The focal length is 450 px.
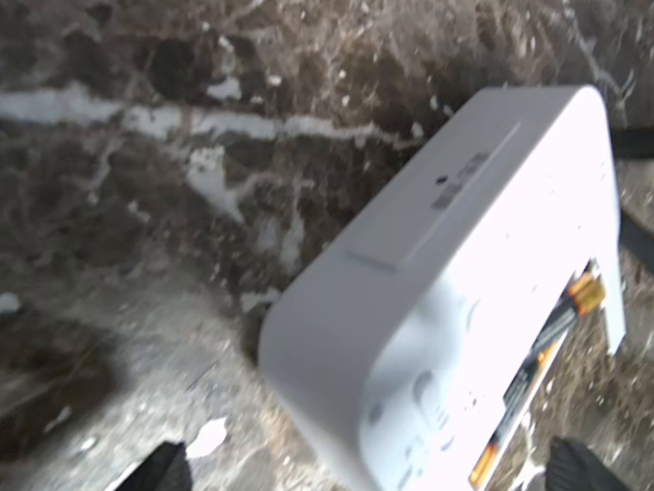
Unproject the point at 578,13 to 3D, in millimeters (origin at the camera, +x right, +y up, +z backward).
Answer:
(134, 115, -222)

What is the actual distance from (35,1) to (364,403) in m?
0.099

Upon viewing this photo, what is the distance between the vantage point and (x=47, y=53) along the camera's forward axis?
0.303 ft

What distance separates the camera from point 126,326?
11.2 cm

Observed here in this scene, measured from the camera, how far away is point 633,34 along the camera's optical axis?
0.271m

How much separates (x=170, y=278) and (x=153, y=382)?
0.025 m

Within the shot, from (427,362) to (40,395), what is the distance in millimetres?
84

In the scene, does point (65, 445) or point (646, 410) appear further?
point (646, 410)

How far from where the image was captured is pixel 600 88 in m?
0.252

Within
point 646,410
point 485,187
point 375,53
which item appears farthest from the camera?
point 646,410

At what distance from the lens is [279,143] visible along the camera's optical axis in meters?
0.128

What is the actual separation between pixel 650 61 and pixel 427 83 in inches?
9.68

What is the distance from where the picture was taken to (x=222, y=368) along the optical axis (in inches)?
5.13

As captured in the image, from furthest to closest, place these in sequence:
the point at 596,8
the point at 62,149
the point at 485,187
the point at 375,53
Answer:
the point at 596,8 > the point at 375,53 > the point at 485,187 > the point at 62,149

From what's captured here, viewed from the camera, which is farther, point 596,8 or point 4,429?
point 596,8

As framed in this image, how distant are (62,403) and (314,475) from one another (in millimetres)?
84

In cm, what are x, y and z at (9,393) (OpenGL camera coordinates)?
(-6.4, -2.8, -10.1)

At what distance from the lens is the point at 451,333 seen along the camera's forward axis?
0.361 ft

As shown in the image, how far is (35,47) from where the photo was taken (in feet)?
0.299

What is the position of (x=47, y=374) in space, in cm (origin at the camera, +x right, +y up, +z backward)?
(-5.9, -2.5, -10.4)

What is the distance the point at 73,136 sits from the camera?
0.098 m

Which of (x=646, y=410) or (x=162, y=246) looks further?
(x=646, y=410)

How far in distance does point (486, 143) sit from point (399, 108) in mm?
34
